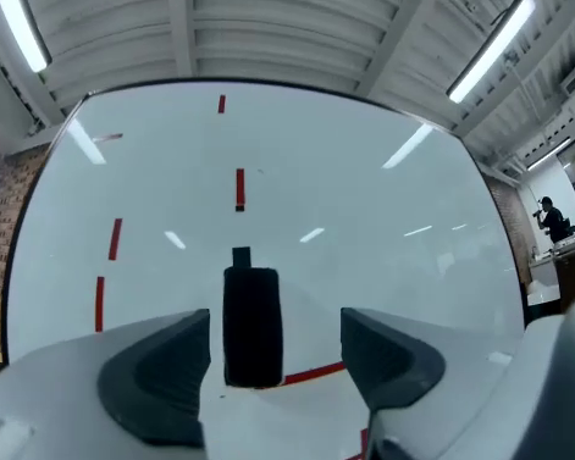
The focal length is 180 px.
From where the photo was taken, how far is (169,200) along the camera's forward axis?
20.7cm

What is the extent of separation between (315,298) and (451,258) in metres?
0.282

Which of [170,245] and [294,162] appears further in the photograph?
[294,162]

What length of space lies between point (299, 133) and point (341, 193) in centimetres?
13.2

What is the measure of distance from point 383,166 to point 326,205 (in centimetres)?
16.7

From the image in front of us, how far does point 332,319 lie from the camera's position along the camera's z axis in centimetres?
20.0

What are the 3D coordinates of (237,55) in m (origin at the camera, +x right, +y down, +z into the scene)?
(-0.378, -1.359, 1.067)

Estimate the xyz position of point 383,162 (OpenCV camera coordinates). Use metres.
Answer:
(0.187, -0.129, 0.323)

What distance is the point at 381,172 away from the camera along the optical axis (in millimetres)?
310

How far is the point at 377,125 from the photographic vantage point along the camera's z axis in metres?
0.374

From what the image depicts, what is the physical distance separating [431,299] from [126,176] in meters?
0.490

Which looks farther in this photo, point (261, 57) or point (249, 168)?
point (261, 57)

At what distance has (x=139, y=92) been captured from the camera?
0.877ft

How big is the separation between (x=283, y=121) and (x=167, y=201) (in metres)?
0.239

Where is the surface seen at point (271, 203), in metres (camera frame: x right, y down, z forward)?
(-0.021, -0.035, 0.237)

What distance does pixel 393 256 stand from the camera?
0.249m

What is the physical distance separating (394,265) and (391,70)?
69.95 inches

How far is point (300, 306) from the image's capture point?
19.8cm

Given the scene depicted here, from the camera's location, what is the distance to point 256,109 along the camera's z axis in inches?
11.93

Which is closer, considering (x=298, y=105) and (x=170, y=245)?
(x=170, y=245)

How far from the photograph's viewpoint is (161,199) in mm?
205

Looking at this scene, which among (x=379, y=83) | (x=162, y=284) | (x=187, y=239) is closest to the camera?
(x=162, y=284)

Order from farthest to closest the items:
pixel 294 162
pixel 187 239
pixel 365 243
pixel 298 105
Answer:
pixel 298 105 > pixel 294 162 > pixel 365 243 > pixel 187 239
